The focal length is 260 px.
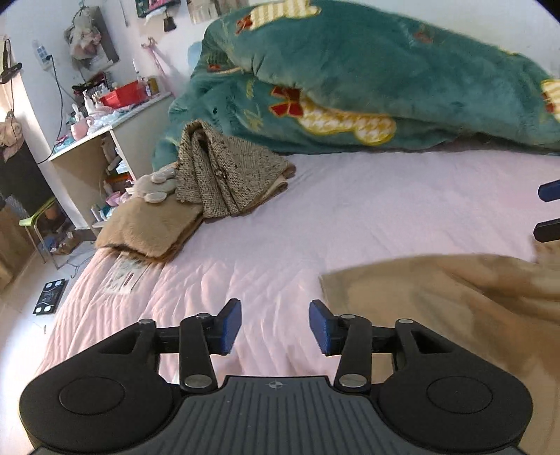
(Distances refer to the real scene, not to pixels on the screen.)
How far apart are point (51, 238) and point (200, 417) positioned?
94.78 inches

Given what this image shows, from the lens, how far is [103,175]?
1.348 metres

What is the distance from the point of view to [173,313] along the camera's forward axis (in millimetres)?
330

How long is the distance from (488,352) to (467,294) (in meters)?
0.081

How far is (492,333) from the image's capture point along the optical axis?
208mm

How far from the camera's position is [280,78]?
1.595ft

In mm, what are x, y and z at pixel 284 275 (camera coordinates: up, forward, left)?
(-44, 355, -10)

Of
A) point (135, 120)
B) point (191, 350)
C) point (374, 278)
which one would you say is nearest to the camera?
point (191, 350)

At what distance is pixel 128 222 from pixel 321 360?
1.138ft

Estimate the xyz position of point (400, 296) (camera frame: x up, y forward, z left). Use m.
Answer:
(-0.064, 0.283, -0.147)

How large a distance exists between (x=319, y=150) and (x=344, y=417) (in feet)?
1.985

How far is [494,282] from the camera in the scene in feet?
0.838

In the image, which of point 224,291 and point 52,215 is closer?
point 224,291

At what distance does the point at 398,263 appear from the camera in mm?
320

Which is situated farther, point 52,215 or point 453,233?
point 52,215

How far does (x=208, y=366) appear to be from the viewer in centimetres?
6.8

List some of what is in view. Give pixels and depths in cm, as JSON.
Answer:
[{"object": "speckled knit garment", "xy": [224, 175], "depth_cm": 43.8}, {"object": "desk", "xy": [105, 140], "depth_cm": 123.6}, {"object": "teal plush blanket", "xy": [368, 88], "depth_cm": 43.4}, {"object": "pink bed sheet", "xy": [350, 217], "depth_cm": 42.0}, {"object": "tan garment", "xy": [455, 308], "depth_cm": 24.1}, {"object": "folded brown fleece", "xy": [151, 224], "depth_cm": 38.1}]

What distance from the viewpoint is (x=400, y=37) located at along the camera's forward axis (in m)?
0.429
